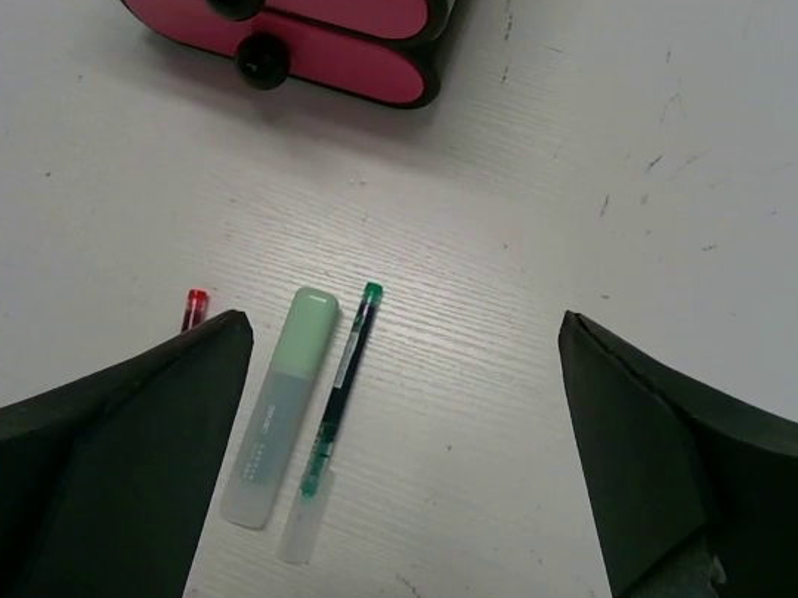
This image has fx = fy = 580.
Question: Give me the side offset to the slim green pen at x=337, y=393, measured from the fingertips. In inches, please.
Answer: left 1.6 inches

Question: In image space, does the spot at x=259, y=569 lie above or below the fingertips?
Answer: below

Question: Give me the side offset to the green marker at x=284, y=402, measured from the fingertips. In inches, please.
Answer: left 2.7 inches

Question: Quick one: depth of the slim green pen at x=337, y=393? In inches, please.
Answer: ~11.7 inches

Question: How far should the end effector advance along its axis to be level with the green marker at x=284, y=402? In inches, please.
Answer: ~1.9 inches

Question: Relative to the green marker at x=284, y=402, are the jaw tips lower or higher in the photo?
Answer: higher

